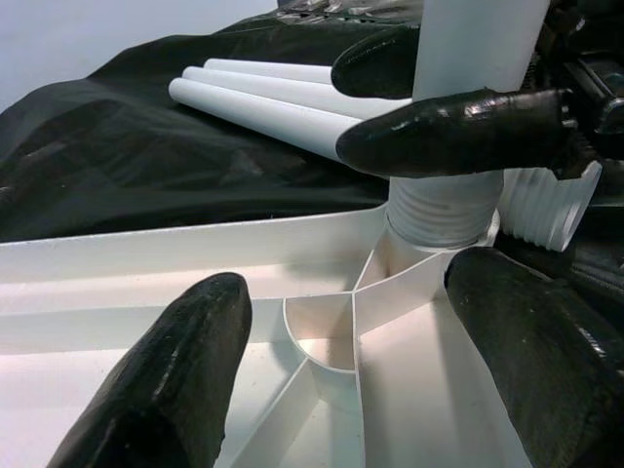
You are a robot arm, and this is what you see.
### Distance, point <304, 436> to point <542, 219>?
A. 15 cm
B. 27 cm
A

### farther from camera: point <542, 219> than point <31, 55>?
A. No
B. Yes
A

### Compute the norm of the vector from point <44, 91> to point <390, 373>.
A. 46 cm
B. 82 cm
A

